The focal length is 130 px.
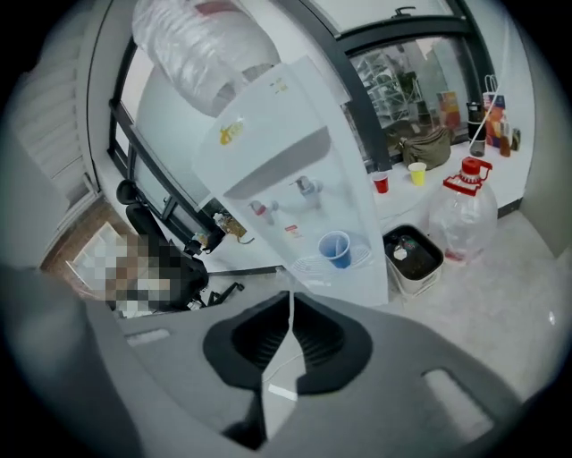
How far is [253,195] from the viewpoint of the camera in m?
0.30

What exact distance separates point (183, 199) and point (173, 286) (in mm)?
993

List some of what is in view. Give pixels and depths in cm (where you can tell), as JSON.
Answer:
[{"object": "red cup", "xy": [382, 182], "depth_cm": 49.5}, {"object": "yellow cup", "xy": [418, 173]}, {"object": "bin", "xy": [410, 254], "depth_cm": 47.8}, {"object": "dispenser", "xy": [287, 151], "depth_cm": 19.6}, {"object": "tabletop", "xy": [500, 174]}, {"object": "red cap", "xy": [470, 165]}]

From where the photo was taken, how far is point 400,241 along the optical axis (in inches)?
21.07

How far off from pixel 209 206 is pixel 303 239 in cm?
137.7

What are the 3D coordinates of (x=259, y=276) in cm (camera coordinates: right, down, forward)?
(-26.7, 47.3, 119.9)

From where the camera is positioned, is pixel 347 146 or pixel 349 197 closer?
pixel 347 146

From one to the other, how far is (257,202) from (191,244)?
5.413 ft

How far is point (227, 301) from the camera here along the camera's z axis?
1170 mm

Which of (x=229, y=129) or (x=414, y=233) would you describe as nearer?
(x=229, y=129)

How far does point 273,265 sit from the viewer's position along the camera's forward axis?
104.8 centimetres

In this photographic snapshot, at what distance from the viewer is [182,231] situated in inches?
74.27

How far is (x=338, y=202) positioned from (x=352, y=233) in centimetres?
9.2

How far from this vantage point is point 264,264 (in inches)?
42.01

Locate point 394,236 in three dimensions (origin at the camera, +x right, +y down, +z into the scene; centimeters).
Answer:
(50.9, 5.1, 55.0)

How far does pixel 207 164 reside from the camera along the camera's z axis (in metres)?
0.24

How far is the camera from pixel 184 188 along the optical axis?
1.21m

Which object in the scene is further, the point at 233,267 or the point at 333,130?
the point at 233,267
